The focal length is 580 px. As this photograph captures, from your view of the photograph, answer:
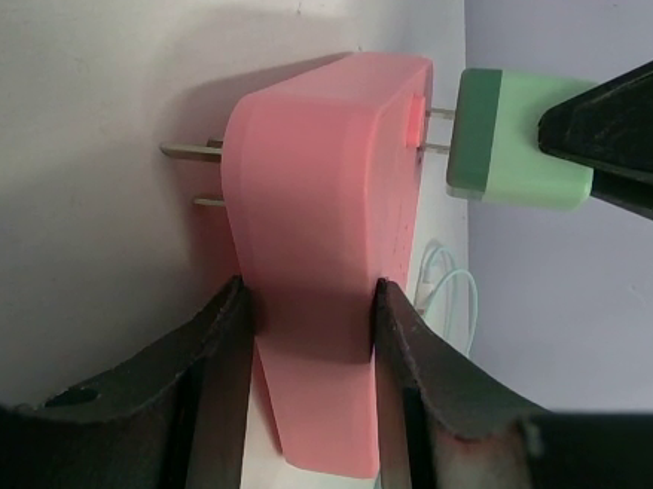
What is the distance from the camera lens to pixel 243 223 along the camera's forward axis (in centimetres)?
12.3

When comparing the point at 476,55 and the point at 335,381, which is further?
the point at 476,55

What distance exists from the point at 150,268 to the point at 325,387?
0.056 meters

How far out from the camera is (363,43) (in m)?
0.238

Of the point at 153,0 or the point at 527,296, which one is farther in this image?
the point at 527,296

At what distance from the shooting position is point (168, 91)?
0.434 feet

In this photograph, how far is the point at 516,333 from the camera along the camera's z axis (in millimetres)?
588

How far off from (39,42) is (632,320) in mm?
557

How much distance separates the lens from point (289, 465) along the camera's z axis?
20.4cm

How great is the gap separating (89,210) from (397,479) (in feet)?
0.247

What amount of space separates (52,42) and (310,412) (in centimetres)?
11.3

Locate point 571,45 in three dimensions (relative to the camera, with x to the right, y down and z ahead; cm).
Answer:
(19.8, -16.1, 45.7)

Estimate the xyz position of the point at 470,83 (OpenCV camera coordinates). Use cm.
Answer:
(4.8, -5.4, 19.2)

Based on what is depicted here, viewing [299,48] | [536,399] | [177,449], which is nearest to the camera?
[177,449]

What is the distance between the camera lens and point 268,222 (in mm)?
121

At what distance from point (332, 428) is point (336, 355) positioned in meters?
0.033

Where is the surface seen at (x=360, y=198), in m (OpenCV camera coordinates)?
(0.007, -0.009, 0.114)

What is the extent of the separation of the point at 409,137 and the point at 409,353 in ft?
0.294

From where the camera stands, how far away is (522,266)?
21.84 inches

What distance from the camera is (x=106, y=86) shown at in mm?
116

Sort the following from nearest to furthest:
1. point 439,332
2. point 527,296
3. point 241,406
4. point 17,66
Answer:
1. point 17,66
2. point 241,406
3. point 439,332
4. point 527,296

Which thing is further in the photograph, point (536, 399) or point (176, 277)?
point (536, 399)

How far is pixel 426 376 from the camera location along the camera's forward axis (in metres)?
0.086
